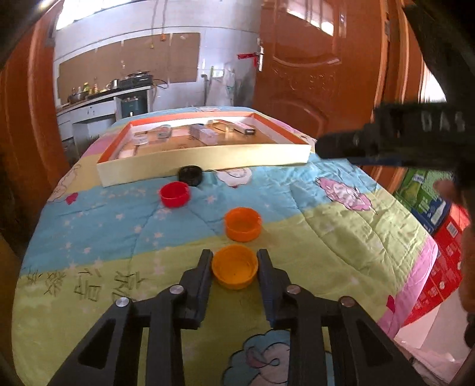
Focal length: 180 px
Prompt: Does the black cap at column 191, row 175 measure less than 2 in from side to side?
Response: yes

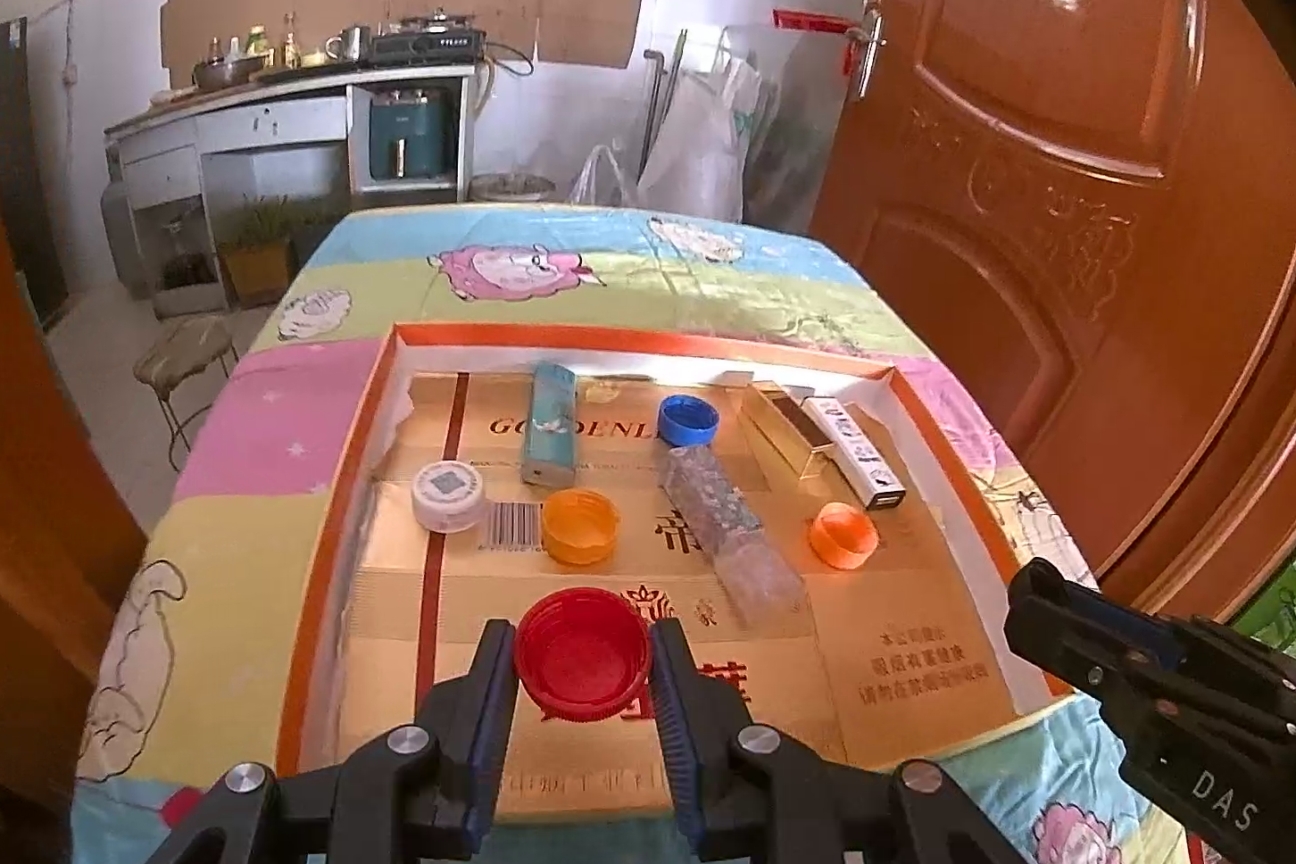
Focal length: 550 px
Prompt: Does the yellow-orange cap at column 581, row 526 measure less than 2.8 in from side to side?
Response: yes

